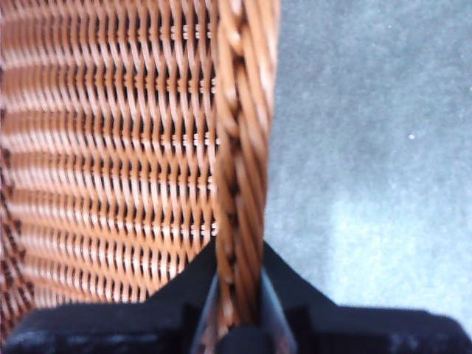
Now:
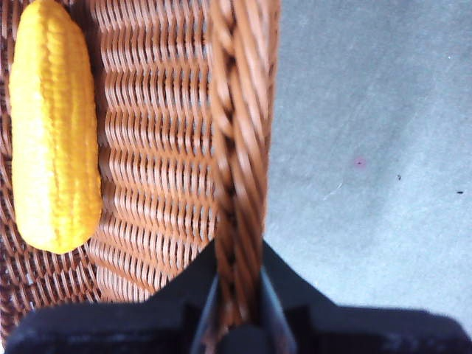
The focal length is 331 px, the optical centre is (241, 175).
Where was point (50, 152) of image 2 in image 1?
out of view
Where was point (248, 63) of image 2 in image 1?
moved
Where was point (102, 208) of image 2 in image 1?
out of view
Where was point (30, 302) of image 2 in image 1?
out of view
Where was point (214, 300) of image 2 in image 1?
on the gripper
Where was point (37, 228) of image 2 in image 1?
out of view
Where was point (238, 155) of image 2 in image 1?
moved
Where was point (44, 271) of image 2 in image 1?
out of view
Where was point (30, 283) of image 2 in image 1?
out of view
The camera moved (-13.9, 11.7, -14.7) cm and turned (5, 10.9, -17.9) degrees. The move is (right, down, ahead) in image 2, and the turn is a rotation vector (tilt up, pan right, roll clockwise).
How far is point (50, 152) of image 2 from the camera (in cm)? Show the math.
Same point in image 1: out of view, so can't triangulate
Depth by eye ≈ 18.1 cm
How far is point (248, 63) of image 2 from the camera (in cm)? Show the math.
Same point in image 1: it moved, so can't triangulate
Depth by eye ≈ 8.4 cm
